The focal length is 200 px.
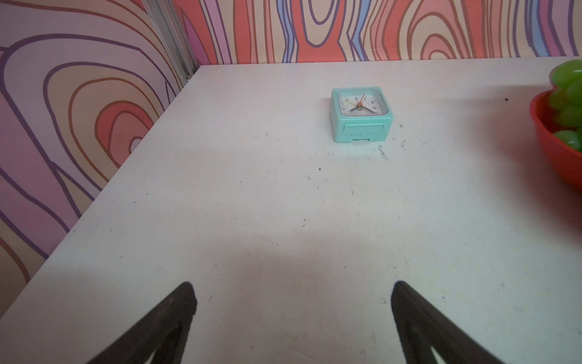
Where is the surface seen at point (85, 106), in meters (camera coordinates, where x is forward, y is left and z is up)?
(0.243, 0.247, 0.082)

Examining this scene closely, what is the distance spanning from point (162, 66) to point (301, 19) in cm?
25.7

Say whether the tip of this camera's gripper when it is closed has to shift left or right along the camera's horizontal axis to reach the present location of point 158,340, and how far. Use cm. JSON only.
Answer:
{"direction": "left", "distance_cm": 4.7}

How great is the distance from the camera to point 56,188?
21.6 cm

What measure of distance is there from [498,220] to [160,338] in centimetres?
24.0

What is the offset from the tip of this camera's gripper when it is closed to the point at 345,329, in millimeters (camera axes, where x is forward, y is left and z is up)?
(41, -36, -43)

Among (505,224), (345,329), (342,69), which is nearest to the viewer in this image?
(345,329)

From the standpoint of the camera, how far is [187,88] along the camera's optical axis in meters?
0.36

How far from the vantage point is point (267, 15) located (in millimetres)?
358

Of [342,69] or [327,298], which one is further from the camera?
[342,69]

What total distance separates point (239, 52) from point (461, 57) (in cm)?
40.4

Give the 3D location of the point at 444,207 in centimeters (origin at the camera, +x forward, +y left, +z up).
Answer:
(17.9, -13.5, -2.3)

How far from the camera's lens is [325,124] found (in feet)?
0.86

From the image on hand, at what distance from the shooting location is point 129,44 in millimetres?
299

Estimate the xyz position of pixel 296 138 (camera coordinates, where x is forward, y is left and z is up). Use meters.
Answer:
(0.250, -0.007, 0.047)

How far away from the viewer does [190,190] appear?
217 mm

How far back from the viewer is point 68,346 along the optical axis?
144 mm

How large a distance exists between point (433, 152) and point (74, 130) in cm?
40.2

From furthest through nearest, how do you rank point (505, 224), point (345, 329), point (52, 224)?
point (52, 224), point (505, 224), point (345, 329)

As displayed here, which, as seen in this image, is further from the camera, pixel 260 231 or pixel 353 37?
pixel 353 37

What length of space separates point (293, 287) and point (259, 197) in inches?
3.35

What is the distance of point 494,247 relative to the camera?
0.16 metres

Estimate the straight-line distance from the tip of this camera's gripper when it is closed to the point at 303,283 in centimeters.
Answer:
6.5

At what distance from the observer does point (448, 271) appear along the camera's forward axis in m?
0.15

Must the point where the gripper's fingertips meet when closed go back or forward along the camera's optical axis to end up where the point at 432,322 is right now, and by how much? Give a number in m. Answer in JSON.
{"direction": "back", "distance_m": 0.025}

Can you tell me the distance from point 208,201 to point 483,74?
0.41 m

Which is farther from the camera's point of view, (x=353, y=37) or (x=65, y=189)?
(x=353, y=37)
